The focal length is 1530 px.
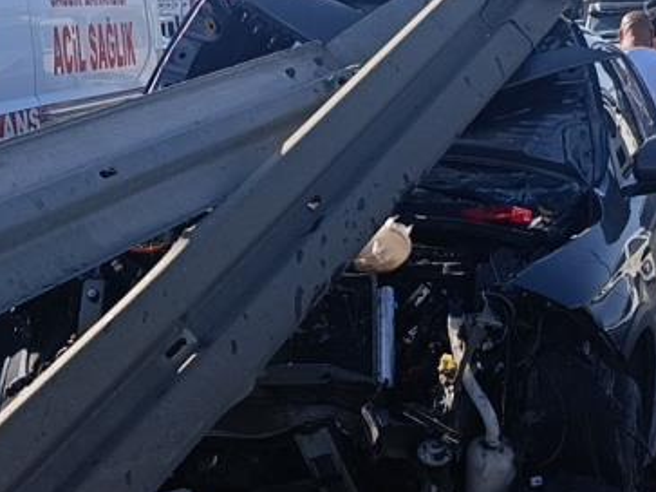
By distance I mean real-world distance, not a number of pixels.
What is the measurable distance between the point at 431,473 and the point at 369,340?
0.40 meters

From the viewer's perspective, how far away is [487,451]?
4.13m

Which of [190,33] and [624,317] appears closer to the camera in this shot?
[624,317]

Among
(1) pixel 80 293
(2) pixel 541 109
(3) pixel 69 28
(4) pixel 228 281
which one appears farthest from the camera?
(3) pixel 69 28

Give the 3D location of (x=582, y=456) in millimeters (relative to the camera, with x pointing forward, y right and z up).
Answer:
(4363, 723, -597)

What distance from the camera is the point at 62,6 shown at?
938 centimetres

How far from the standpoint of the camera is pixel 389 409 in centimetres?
411

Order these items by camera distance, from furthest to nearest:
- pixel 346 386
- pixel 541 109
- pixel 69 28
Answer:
pixel 69 28
pixel 541 109
pixel 346 386

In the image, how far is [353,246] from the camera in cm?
334

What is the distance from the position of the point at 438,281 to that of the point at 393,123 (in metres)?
1.22

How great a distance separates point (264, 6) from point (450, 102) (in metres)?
2.14

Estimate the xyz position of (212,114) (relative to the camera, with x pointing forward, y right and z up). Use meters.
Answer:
(3.92, -0.30, 0.34)

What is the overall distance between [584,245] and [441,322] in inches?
23.2

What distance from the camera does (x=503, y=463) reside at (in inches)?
162

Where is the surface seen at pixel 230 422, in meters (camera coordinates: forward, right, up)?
(4.01, -0.26, -0.46)

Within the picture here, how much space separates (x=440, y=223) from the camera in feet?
16.3

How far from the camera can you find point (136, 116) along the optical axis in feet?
12.4

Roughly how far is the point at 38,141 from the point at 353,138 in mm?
726

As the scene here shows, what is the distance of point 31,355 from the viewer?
180 inches

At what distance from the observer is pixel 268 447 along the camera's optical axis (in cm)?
416

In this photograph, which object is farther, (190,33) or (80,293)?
(190,33)

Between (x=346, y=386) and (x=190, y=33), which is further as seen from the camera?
(x=190, y=33)

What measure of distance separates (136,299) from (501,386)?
1806mm
